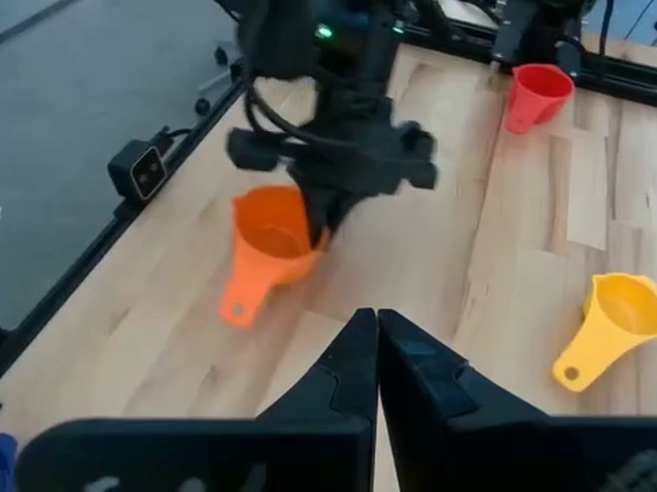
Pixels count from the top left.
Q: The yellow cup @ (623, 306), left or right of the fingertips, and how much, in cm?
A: 25.7 to the right
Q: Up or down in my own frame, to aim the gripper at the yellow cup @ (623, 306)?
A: down
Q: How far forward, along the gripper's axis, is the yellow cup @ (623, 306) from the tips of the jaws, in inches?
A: 10.8
